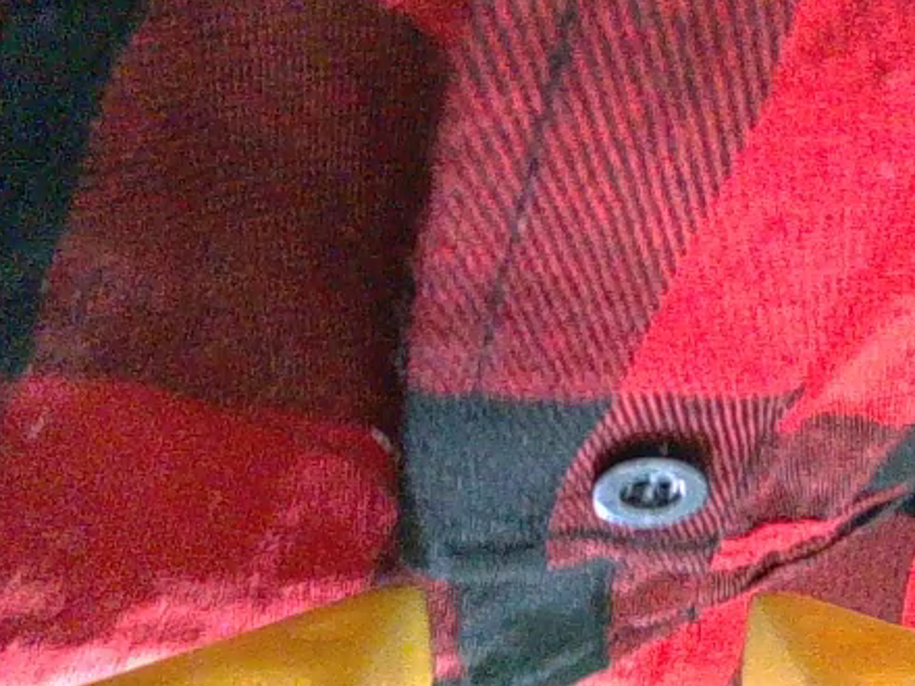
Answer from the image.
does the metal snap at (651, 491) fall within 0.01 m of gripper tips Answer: nope
